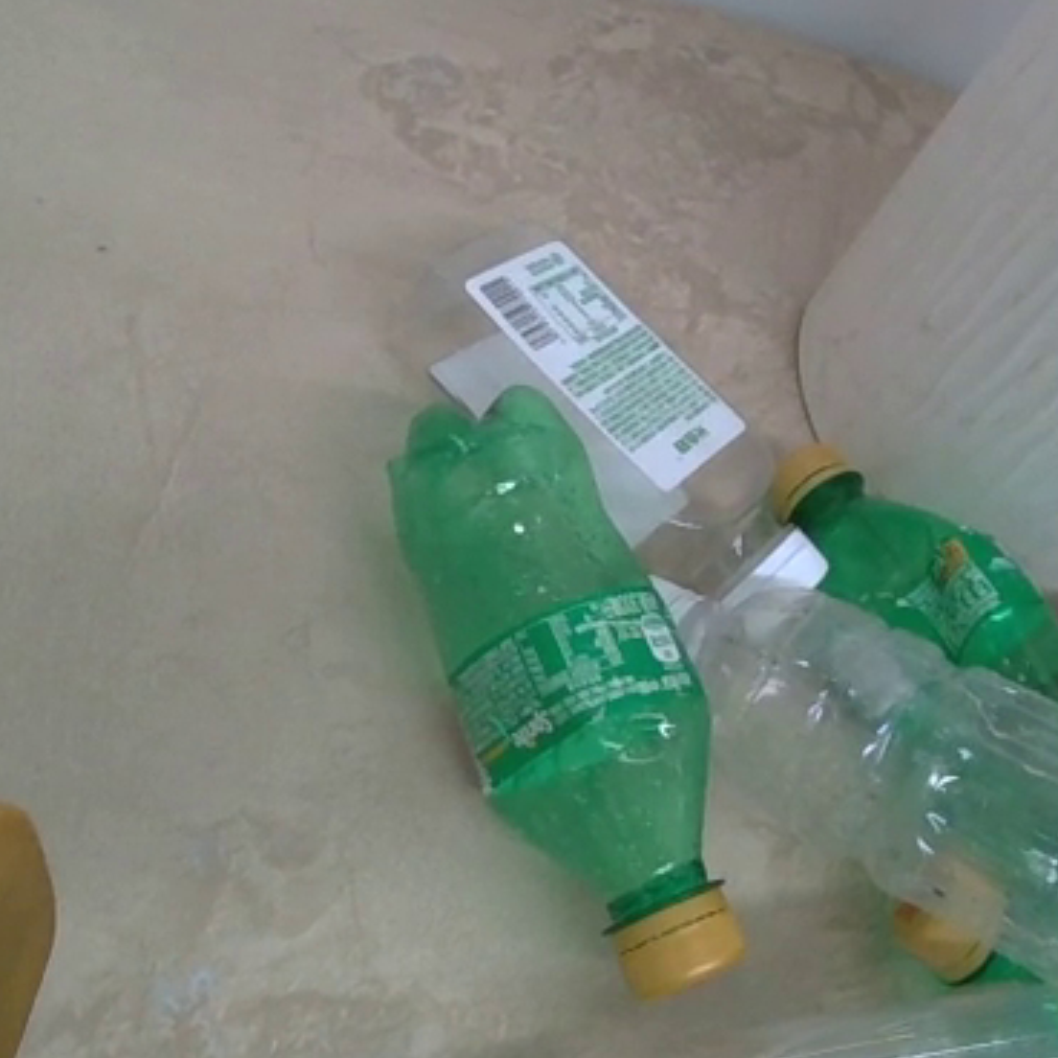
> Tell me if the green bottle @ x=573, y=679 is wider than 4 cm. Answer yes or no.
Yes
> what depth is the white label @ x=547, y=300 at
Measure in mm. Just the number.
368
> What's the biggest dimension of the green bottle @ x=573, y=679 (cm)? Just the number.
15.2
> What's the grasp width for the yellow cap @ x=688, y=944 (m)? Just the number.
0.018
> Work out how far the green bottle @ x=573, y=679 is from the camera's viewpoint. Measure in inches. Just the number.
10.6
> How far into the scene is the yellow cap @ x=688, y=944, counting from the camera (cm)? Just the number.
25.9
